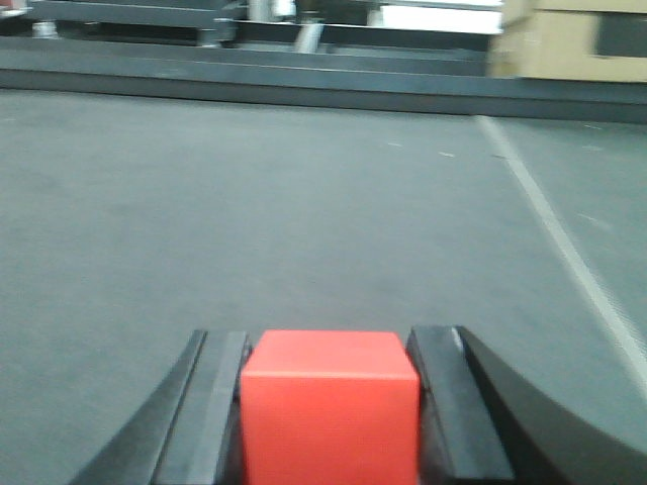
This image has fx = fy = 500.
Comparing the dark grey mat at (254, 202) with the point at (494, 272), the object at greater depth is the dark grey mat at (254, 202).
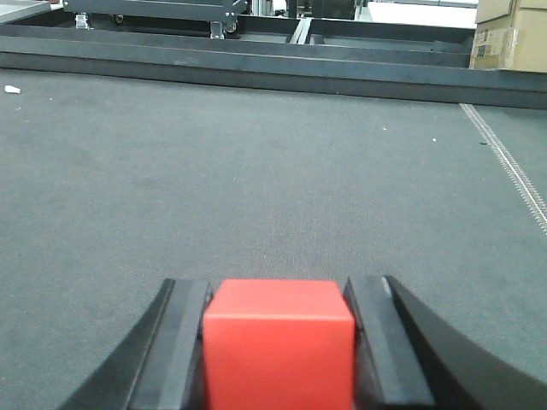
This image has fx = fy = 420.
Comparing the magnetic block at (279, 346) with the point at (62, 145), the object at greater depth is the point at (62, 145).
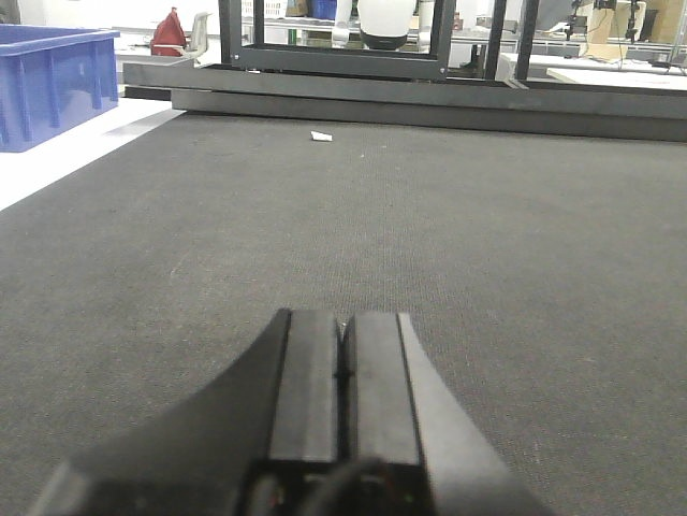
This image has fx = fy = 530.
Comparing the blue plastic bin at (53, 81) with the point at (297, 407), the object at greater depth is the blue plastic bin at (53, 81).
